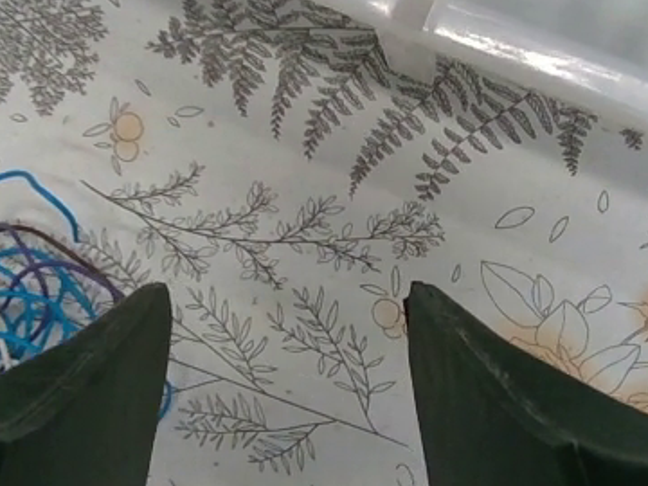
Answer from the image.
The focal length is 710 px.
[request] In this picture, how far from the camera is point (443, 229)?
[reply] The scene depth at point (443, 229) is 223 millimeters.
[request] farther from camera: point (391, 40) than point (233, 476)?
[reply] No
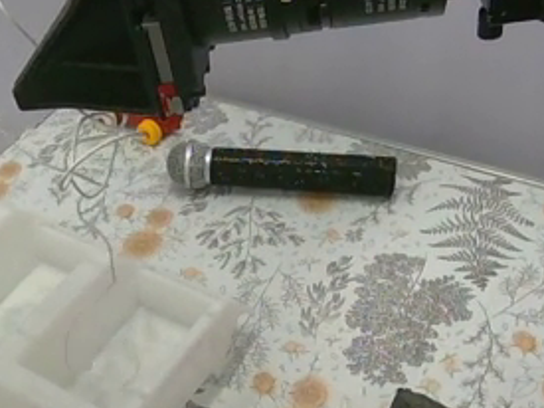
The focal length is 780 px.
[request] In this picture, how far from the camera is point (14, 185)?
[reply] The scene depth at point (14, 185) is 846 millimeters.
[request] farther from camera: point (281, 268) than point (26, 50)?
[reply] No
